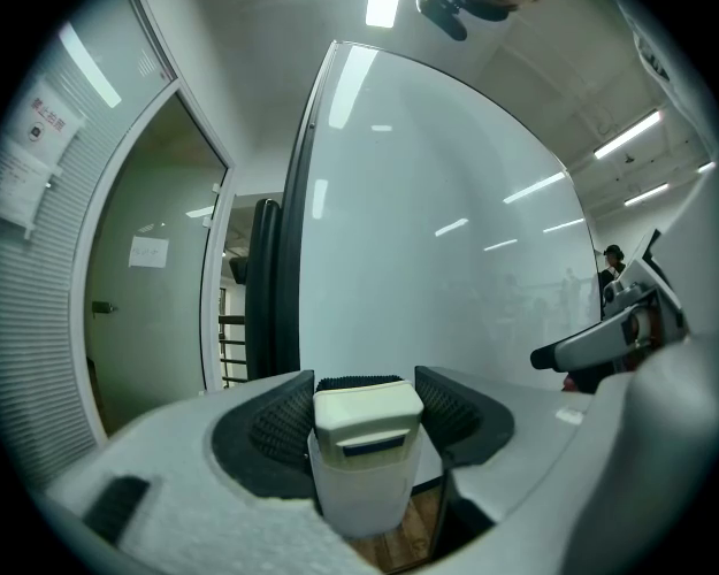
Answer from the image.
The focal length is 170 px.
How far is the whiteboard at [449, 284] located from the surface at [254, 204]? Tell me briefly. roughly 1.946 m
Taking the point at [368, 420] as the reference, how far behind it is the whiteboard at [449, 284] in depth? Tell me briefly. Around 0.106 m deeper.
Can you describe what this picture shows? A fisheye view shows a gripper around a pale-lidded plastic container in front of a large whiteboard, with a glass door on the left and a person in the background on the right.
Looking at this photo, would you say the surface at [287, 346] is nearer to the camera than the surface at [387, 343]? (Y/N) Y.
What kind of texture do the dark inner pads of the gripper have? The dark pads have a bumpy, textured surface.
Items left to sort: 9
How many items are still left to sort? 9 items
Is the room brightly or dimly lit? It is fairly brightly lit by strip lights on the ceiling.
